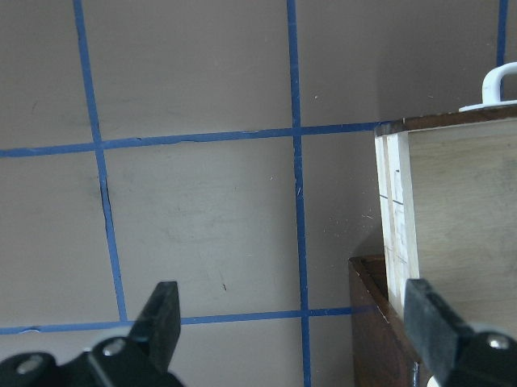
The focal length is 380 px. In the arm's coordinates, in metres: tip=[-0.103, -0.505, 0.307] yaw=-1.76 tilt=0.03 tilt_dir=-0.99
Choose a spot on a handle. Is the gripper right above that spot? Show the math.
Handle: at (490, 90)
Going straight down, the gripper lands at: (274, 178)
Error right in the picture ≈ 0.170 m
Error up in the picture ≈ 0.091 m
Picture right, in the arm's axes = (cos(yaw), sin(yaw)) = (cos(-1.76), sin(-1.76)) = (-0.188, -0.982)
Picture up, in the arm's axes = (-sin(yaw), cos(yaw)) = (0.982, -0.188)
Move = error right · picture right + error up · picture up = 0.170 · (-0.188, -0.982) + 0.091 · (0.982, -0.188) = (0.057, -0.184) m
Goal = tip + move = (-0.103, -0.505) + (0.057, -0.184) = (-0.046, -0.689) m
Length of the move = √(0.057² + (-0.184)²) = 0.193 m
Lined up (within 0.02 m)? 0.193 ≥ 0.02, so no
